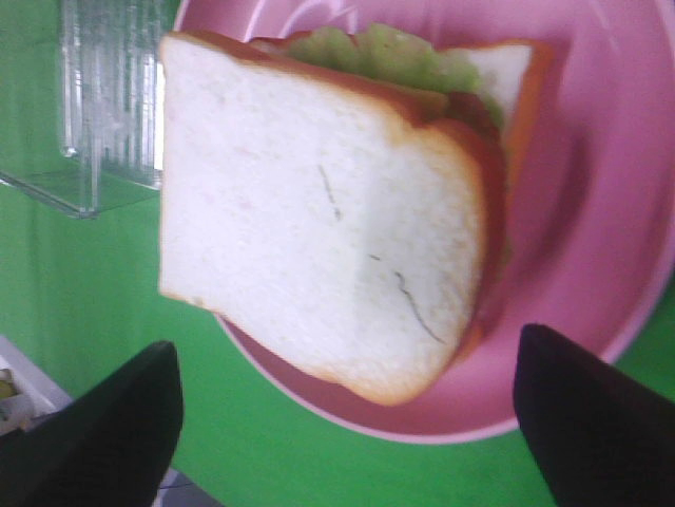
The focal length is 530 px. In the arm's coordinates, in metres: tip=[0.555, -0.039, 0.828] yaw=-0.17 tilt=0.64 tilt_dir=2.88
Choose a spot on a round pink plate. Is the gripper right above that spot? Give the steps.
Round pink plate: pixel (592, 227)
Going straight down, the gripper lands at: (480, 260)
Offset right in the picture ≈ 0.035 m
Offset up in the picture ≈ 0.019 m
Picture right, in the arm's axes = (cos(yaw), sin(yaw)) = (cos(-0.17), sin(-0.17)) = (0.986, -0.169)
Picture up, in the arm's axes = (-sin(yaw), cos(yaw)) = (0.169, 0.986)
Move = offset right × picture right + offset up × picture up = 0.035 × (0.986, -0.169) + 0.019 × (0.169, 0.986) = (0.038, 0.013) m
Target = tip + move = (0.555, -0.039) + (0.038, 0.013) = (0.593, -0.026) m
Distance to move = √(0.038² + 0.013²) = 0.040 m
Lined up (within 0.02 m)? 0.040 ≥ 0.02, so no
